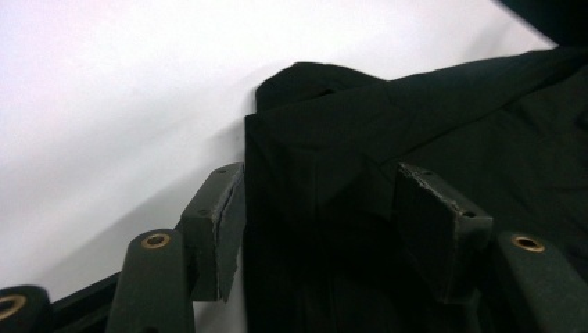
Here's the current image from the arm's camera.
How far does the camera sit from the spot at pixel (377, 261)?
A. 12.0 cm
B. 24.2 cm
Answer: A
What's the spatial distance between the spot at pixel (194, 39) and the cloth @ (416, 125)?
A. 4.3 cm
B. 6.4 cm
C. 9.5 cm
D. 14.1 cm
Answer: D
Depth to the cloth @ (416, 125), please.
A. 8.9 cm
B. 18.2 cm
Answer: B
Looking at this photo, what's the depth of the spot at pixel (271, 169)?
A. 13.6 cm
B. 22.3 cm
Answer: A
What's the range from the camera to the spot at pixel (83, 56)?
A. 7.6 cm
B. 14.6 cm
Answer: B
